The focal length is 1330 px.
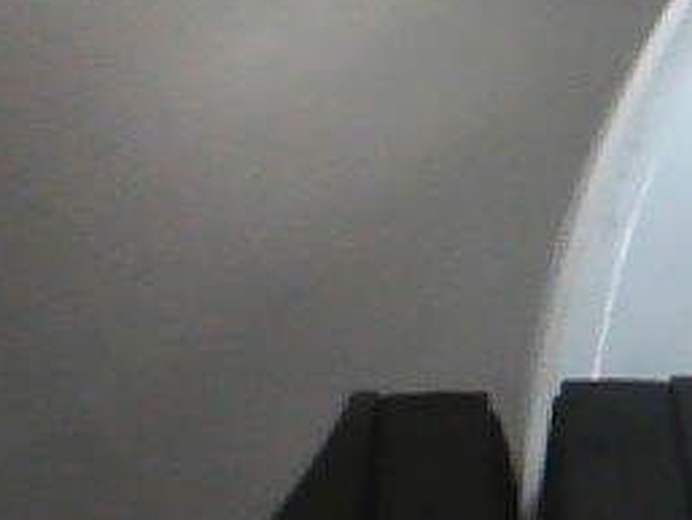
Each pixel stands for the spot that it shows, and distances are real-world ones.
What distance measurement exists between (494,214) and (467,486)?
1271 mm

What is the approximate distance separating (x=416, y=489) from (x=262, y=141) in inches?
51.16

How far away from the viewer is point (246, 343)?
1261 mm

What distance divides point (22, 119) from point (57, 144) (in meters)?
0.04

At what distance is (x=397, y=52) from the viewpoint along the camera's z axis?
4.929ft

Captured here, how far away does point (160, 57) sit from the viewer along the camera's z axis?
1449 mm

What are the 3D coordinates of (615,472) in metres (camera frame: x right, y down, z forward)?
(0.020, 0.016, 0.101)

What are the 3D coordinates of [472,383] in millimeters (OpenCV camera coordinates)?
(112, 110, 1185)

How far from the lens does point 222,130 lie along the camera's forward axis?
4.575 ft

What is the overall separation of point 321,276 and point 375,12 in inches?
15.05

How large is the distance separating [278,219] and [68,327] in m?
0.22

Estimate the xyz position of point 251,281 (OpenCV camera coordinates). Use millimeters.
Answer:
(-90, 20, 1310)

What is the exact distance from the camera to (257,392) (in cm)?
122.7

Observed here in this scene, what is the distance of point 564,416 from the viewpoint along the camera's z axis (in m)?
0.11

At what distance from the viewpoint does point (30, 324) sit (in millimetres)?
1271

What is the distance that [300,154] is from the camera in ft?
4.58

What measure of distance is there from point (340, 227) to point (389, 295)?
0.10 meters

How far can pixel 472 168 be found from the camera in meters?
1.42
